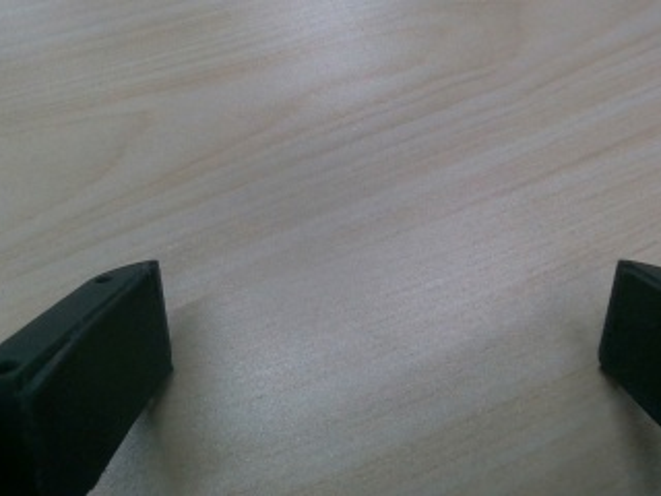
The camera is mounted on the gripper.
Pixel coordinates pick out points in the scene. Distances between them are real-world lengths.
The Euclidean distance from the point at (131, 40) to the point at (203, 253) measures 9.4 cm.
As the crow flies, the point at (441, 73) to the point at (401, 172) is 4.5 cm.
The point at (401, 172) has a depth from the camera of 14.1 cm.
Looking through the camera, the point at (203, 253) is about 13.0 cm away.
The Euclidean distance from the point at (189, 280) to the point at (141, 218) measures 2.5 cm.
